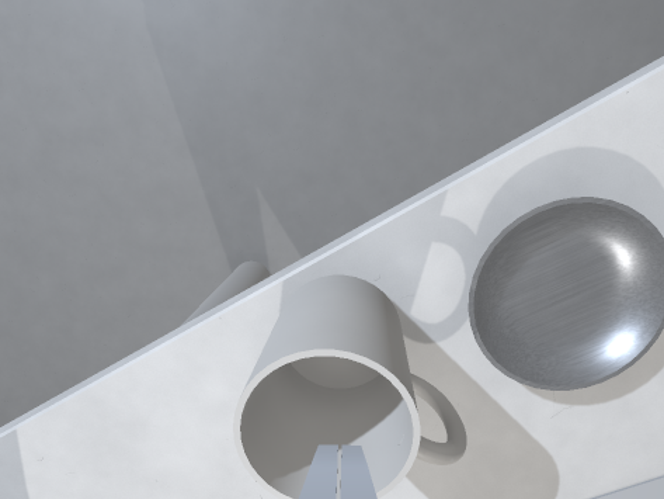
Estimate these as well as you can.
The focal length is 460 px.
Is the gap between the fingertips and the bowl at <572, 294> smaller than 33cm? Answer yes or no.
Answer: yes
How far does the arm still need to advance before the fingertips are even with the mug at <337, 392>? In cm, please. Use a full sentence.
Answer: Looking down the gripper's axis, the fingertips are behind the mug at <337, 392> by 16.5cm.
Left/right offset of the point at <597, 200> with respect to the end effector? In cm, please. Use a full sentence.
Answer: The off-center distance of the point at <597, 200> from the gripper centerline is 13.4cm to the right.
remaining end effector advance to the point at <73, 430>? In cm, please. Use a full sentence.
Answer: Counting only the direction the gripper points, the point at <73, 430> is ahead of the jaw tips by 18.3cm.
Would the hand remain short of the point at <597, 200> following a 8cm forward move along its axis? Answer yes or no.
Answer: yes
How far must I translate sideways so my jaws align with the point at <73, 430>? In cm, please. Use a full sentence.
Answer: The TCP must translate sideways to align with the point at <73, 430>, by 18.6cm to the left.
